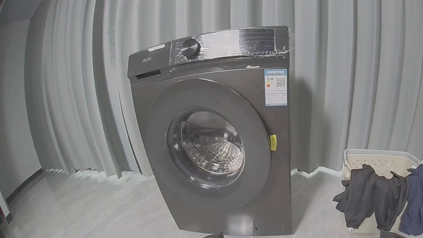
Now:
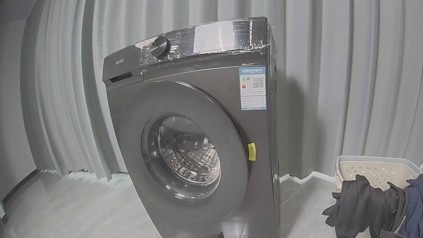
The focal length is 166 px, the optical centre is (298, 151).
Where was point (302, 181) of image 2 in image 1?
[310, 175]
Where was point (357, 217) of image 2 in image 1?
[364, 202]
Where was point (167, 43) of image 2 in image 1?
[197, 45]
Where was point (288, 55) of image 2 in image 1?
[297, 57]
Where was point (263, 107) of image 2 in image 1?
[284, 104]
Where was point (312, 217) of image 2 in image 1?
[321, 207]
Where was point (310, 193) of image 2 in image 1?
[317, 186]
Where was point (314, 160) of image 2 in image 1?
[321, 156]
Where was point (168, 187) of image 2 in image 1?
[192, 177]
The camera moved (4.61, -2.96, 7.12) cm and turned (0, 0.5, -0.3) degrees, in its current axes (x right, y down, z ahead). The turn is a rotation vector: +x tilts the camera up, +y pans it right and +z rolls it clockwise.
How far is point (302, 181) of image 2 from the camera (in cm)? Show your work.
Same point in image 1: (310, 175)
Lens distortion: small
With the camera's turn undone = (310, 175) rotated by (0, -0.5, 0.3) degrees = (308, 175)
Shift in x = 308 − 302 = 6 px, too small to triangulate
Depth by eye ≈ 117.4 cm
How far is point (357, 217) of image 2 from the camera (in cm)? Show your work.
Same point in image 1: (364, 202)
Lens distortion: too large to triangulate
Depth by eye ≈ 52.0 cm
